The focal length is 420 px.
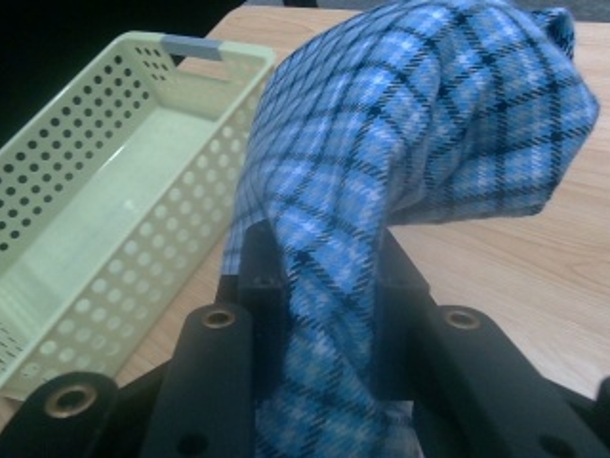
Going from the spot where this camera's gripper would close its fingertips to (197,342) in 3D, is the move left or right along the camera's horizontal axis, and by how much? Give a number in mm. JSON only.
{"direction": "left", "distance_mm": 19}

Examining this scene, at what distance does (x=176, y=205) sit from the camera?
10.73 inches

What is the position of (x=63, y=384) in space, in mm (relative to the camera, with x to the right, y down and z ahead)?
(-35, 23, 58)

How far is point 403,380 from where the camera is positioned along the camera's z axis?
81mm

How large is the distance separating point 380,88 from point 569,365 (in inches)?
8.10

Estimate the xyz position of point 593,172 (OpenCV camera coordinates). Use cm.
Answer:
(18.3, -3.6, 27.4)

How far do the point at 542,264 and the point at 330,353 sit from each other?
22.1 cm

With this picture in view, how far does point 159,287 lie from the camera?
290 millimetres

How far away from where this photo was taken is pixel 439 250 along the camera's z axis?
0.900 feet

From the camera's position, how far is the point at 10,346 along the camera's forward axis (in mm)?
294

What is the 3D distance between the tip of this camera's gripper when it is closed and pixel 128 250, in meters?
0.18

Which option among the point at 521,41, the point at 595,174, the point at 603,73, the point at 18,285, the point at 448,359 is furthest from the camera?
the point at 18,285

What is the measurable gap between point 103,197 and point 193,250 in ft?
0.52

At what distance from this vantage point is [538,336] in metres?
0.23

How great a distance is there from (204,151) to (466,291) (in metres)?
0.19

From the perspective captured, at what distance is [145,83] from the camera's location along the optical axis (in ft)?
1.43

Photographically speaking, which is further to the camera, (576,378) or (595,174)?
(595,174)

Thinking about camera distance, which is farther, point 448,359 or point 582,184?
point 582,184

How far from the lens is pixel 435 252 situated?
27.4 centimetres

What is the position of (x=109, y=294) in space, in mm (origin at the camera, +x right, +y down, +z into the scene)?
(-123, 41, 253)

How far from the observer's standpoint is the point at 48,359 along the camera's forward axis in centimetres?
23.3

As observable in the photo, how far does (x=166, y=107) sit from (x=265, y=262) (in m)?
0.42

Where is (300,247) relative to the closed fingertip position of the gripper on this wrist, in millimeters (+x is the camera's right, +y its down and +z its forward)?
(-2, -3, -30)

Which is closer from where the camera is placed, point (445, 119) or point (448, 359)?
point (448, 359)

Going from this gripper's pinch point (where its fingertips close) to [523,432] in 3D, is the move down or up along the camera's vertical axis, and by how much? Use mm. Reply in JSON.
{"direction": "down", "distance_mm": 17}

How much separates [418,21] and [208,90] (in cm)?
33.2

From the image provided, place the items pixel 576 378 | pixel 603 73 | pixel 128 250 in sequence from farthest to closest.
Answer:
pixel 603 73, pixel 128 250, pixel 576 378
